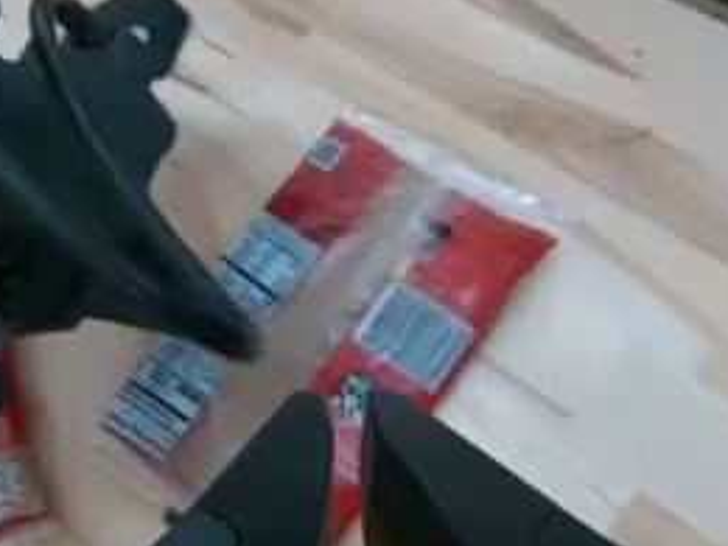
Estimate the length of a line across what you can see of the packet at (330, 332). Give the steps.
True size ≈ 10.4 cm
Opposite edges: (225, 255), (433, 407)
Size in pixels = sqrt((433 - 225)^2 + (407 - 255)^2) = 258 px
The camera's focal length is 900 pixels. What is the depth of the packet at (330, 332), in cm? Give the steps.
Depth = focal length * true size / size in pixels = 900 * 10.4 / 258 = 36.3 cm
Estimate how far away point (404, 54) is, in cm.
39.0
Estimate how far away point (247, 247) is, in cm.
36.6
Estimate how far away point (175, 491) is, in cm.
34.7
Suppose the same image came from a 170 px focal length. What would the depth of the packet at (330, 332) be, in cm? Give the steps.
Depth = focal length * true size / size in pixels = 170 * 10.4 / 258 = 6.9 cm
